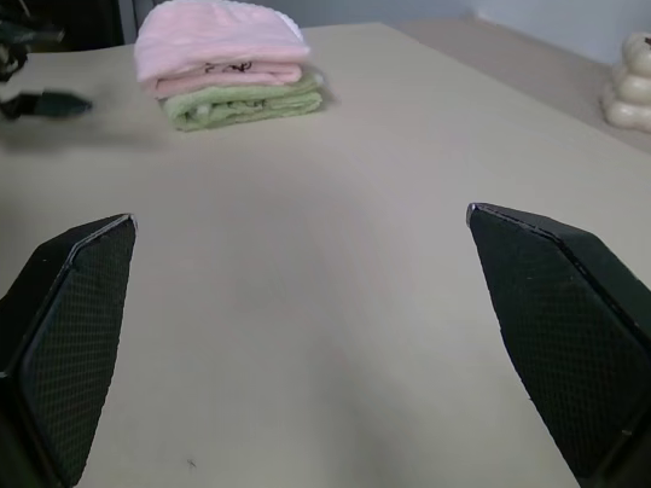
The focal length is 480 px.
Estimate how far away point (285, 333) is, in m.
0.264
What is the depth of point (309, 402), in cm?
22.8
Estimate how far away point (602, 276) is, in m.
0.067
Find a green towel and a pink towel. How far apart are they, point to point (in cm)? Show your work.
Green towel: at (209, 108), depth ≈ 46.8 cm
Pink towel: at (198, 44), depth ≈ 46.1 cm
Difference across the image ≈ 6.2 cm
Depth difference = 46.8 - 46.1 = 0.7 cm
Distance = √(difference across the image² + depth difference²) = √(6.2² + 0.7²) = 6.2 cm
